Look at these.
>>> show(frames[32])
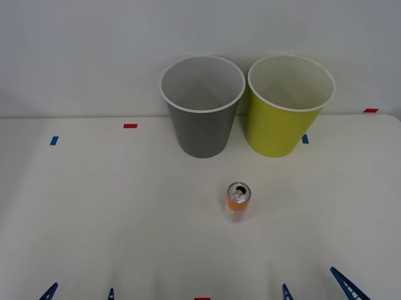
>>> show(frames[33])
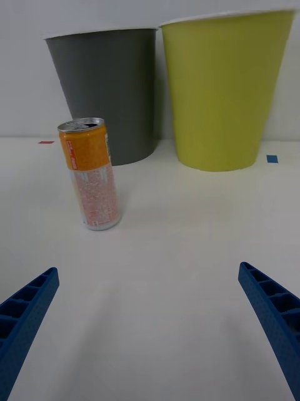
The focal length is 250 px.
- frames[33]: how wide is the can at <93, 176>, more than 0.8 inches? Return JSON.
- {"result": true}
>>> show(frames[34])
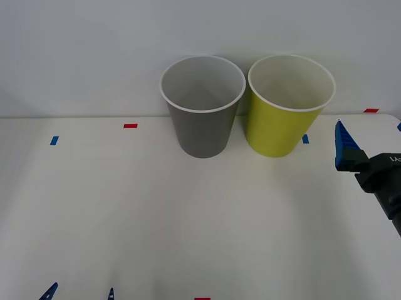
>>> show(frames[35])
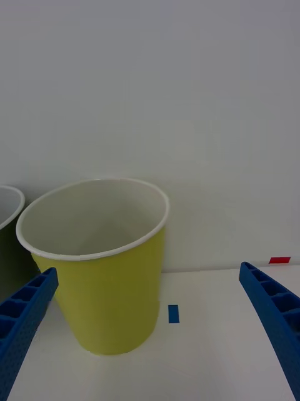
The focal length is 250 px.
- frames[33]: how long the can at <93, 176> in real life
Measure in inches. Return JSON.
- {"result_in": 5.4}
